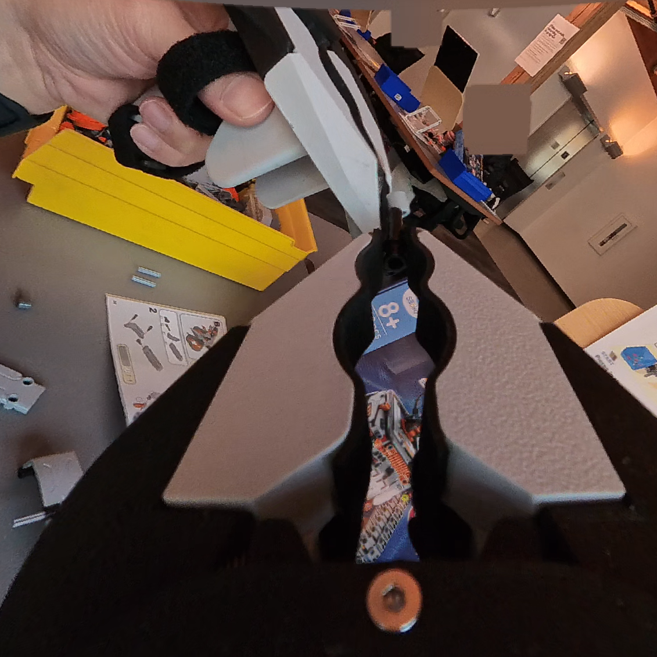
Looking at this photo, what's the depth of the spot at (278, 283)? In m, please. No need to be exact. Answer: Its depth is about 0.69m.
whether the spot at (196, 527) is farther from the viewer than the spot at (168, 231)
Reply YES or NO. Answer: NO
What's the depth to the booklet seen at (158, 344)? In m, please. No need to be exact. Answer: Around 0.48m.
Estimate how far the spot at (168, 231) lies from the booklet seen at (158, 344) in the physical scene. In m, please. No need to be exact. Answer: Looks like 0.13m.
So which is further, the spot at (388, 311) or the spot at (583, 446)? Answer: The spot at (388, 311).
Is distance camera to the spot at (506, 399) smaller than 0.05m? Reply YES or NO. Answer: NO
